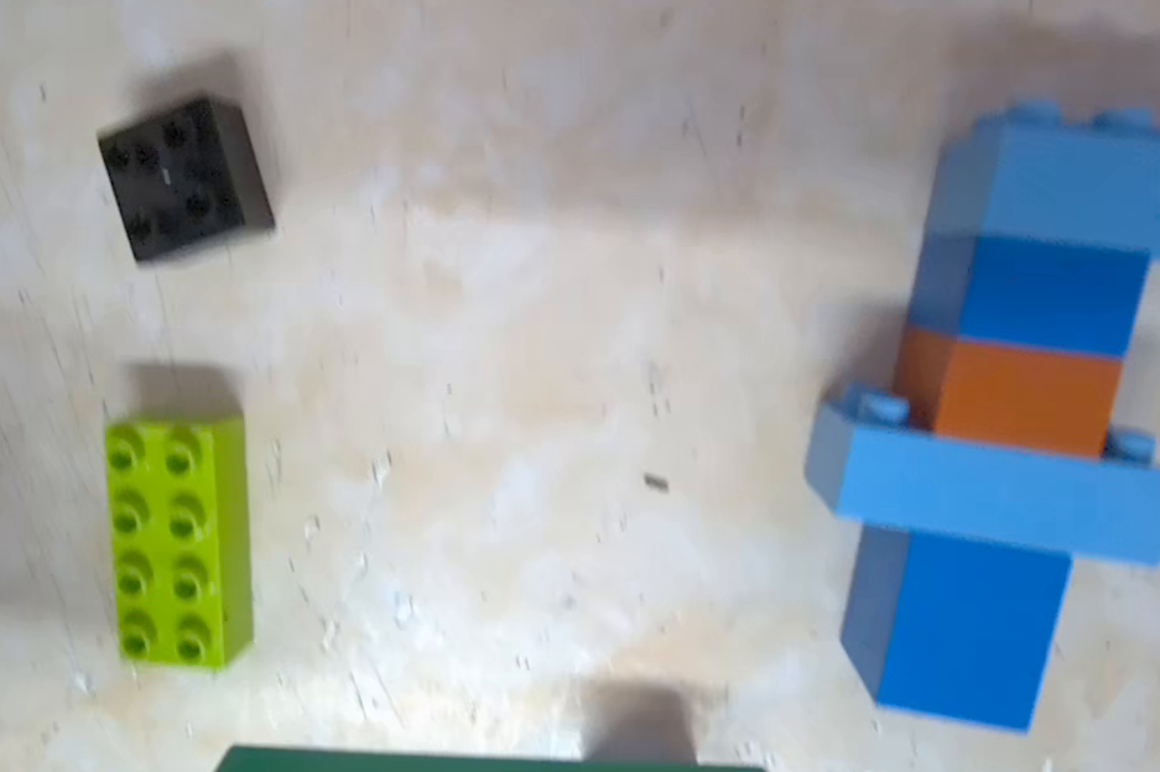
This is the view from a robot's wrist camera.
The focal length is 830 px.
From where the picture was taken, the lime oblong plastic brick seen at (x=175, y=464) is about 21.8 cm away.
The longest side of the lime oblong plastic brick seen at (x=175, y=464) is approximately 6.2 cm.
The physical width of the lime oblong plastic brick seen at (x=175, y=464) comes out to 3.7 cm.
